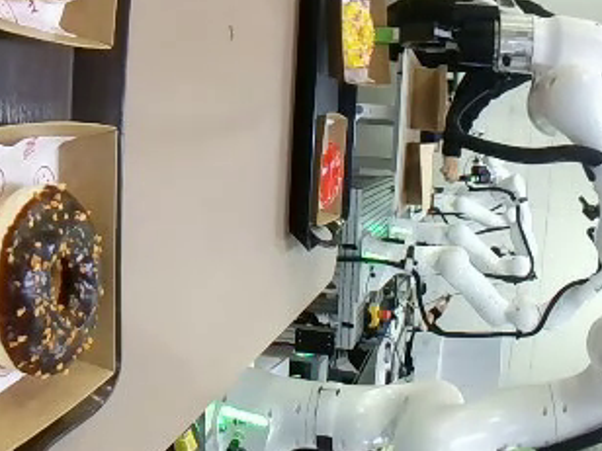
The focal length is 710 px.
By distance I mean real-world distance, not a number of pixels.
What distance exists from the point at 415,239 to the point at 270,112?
2264mm

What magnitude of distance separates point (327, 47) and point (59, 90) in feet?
1.882

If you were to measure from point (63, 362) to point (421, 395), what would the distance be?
2.682 ft

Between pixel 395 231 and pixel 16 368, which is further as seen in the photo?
pixel 395 231

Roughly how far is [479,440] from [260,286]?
1.366ft

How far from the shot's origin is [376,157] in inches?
117.50

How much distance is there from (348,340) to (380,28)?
72.19 inches

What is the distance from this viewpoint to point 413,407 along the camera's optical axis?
1.055m

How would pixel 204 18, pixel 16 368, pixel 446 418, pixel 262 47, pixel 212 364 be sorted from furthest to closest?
pixel 446 418
pixel 262 47
pixel 212 364
pixel 204 18
pixel 16 368

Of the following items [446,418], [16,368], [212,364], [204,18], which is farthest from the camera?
[446,418]

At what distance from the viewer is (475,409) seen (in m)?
0.986

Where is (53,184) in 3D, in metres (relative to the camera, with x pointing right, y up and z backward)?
(-0.120, 0.020, -0.329)

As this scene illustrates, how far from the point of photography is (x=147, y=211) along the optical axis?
1.656 feet

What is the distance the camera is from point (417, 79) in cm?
238.2

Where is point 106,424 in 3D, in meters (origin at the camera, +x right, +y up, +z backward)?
(-0.134, -0.135, -0.459)

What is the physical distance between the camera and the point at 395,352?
9.189ft

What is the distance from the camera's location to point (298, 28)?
33.60 inches

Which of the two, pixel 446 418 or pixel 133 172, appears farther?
pixel 446 418

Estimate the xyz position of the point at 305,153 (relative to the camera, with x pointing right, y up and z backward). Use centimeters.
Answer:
(0.6, 9.0, -87.3)

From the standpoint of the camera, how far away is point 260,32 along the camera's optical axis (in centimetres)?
71.4

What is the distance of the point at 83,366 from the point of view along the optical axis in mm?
375

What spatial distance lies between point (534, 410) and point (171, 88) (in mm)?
691

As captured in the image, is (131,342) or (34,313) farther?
(131,342)
